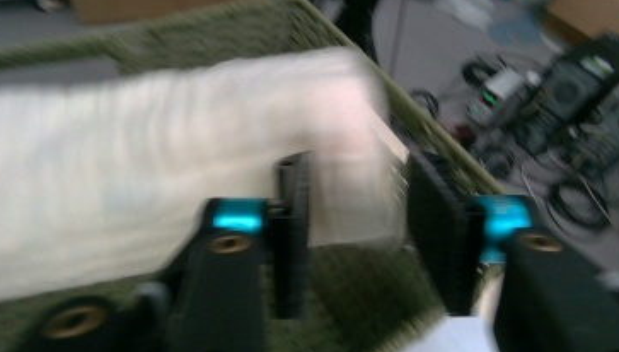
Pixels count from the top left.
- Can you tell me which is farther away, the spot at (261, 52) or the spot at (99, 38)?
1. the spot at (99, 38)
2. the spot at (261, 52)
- 2
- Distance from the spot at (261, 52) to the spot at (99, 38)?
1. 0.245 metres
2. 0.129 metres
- 2
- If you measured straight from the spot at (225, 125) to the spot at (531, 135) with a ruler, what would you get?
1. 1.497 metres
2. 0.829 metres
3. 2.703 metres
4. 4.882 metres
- 1
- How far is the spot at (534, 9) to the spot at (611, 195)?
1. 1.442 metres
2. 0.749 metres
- 1
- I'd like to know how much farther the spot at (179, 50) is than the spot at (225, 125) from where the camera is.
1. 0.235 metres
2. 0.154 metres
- 2
